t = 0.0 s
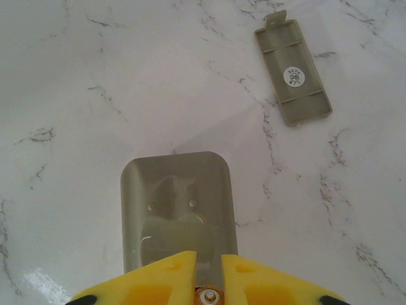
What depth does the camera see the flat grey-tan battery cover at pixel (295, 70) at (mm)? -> Roughly 146 millimetres from the viewpoint.
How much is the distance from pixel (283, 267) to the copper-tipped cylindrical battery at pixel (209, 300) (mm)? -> About 65 millimetres.
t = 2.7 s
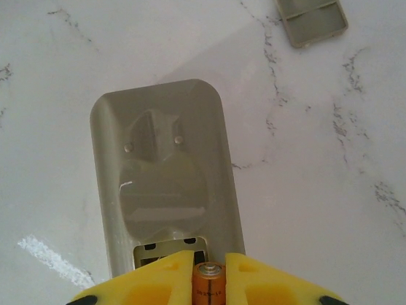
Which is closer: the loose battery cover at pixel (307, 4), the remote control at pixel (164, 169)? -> The remote control is nearer the lens.
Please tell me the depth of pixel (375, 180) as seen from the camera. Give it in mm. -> About 112 millimetres from the camera.
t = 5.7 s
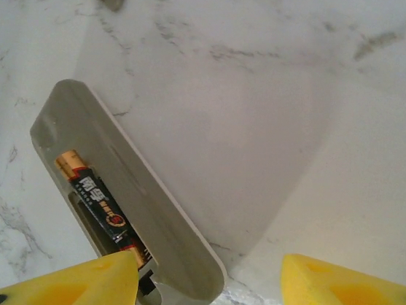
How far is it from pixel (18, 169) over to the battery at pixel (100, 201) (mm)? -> Around 120 millimetres, point to point.
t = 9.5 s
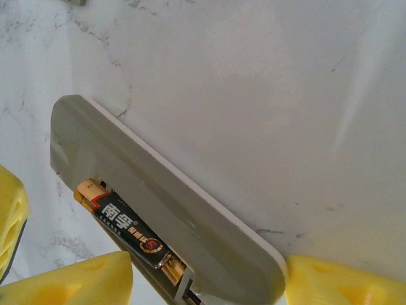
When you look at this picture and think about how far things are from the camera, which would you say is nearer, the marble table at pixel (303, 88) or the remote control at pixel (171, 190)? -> Should be the marble table.
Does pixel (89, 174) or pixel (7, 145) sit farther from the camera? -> That's pixel (7, 145).
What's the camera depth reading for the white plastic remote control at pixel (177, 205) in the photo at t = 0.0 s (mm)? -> Around 117 millimetres.
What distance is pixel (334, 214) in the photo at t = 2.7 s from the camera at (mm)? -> Its depth is about 111 millimetres.
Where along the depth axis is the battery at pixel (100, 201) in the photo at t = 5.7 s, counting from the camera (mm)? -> I'd estimate 119 millimetres.
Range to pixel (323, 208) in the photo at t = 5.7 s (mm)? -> Roughly 102 millimetres.
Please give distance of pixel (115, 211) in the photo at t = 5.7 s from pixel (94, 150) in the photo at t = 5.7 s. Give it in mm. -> About 31 millimetres.
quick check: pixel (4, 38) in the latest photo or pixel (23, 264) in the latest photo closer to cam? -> Pixel (4, 38) in the latest photo, it seems.
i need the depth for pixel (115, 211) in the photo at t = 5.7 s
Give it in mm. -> I'd say 120 millimetres.
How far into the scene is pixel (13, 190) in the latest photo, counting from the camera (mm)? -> Looks like 99 millimetres.
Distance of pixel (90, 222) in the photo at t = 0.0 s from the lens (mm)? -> I'd estimate 141 millimetres.
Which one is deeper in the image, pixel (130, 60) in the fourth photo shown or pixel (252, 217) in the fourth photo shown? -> Pixel (130, 60) in the fourth photo shown, by depth.
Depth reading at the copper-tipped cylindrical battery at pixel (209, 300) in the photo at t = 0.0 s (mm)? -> Somewhere near 76 millimetres.
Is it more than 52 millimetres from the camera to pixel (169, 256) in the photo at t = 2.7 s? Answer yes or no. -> Yes
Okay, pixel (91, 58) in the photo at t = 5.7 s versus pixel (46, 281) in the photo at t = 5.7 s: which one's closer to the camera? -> Pixel (46, 281) in the photo at t = 5.7 s is in front.
